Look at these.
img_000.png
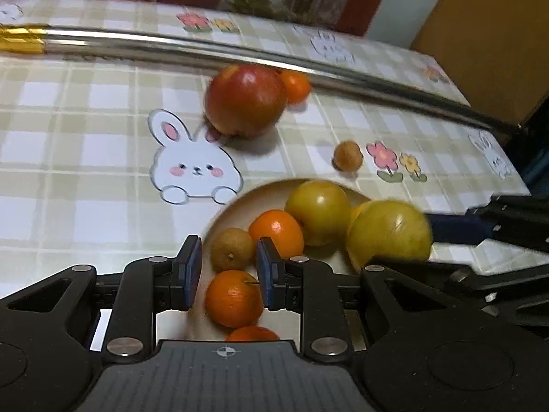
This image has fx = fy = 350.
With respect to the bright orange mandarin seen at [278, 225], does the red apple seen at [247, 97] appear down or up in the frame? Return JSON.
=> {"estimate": "up"}
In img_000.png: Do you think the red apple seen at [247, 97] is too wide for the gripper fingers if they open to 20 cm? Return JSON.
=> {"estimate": false}
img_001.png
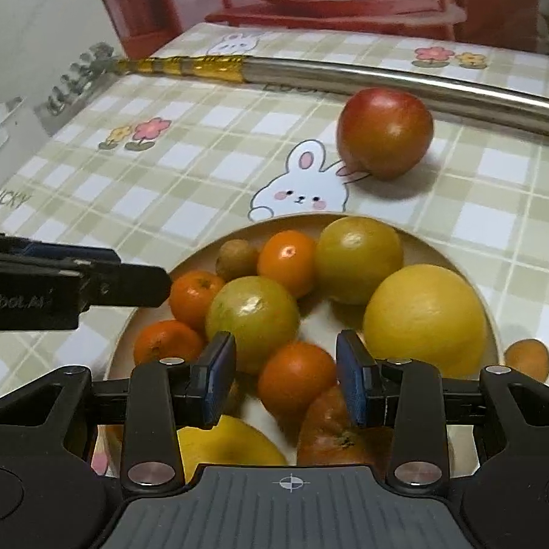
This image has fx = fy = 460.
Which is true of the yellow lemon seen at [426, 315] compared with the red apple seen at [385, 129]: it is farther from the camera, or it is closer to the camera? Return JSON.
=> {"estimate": "closer"}
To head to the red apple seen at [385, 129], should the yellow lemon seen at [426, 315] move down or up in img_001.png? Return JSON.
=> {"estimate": "up"}
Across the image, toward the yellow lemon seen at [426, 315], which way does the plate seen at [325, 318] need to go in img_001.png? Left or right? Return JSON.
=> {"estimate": "right"}
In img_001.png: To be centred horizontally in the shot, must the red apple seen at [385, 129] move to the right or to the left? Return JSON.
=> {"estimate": "left"}
